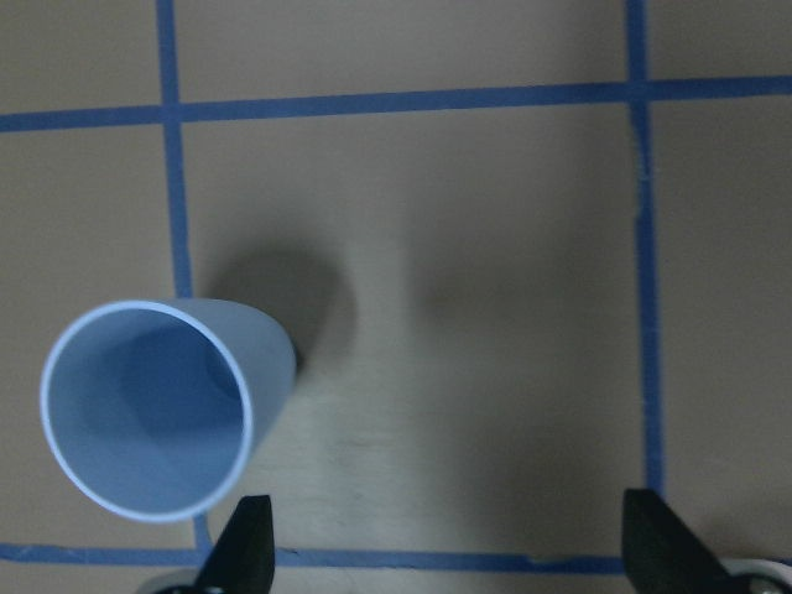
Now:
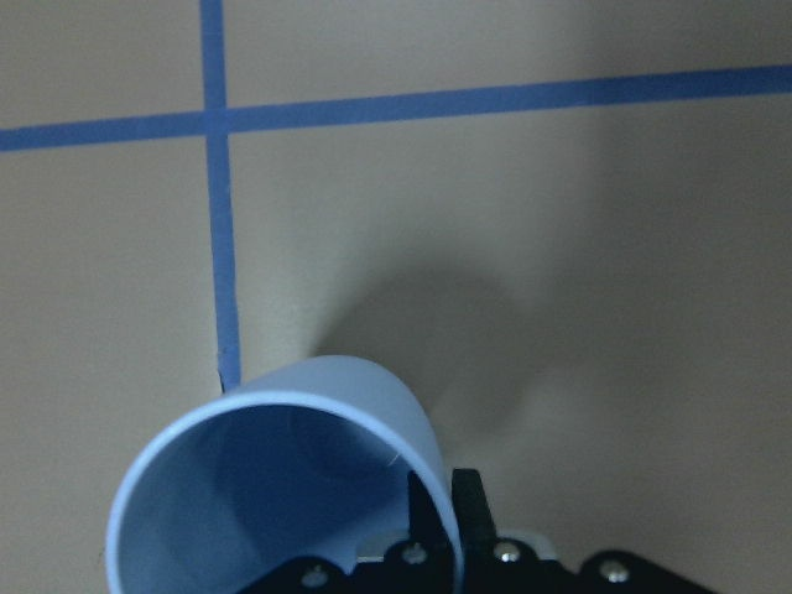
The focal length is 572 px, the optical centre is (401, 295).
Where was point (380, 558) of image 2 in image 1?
on the gripper
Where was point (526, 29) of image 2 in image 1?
out of view
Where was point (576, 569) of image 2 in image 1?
on the gripper
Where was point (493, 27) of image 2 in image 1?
out of view
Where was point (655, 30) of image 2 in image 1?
out of view
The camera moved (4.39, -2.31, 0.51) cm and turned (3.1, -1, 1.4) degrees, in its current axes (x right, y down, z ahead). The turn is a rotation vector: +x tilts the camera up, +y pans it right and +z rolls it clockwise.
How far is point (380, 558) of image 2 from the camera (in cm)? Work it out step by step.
Same point in image 1: it moves with the camera, so can't triangulate
Estimated depth ≈ 12.0 cm
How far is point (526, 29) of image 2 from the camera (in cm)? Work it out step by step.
Same point in image 1: out of view, so can't triangulate
Estimated depth ≈ 21.8 cm
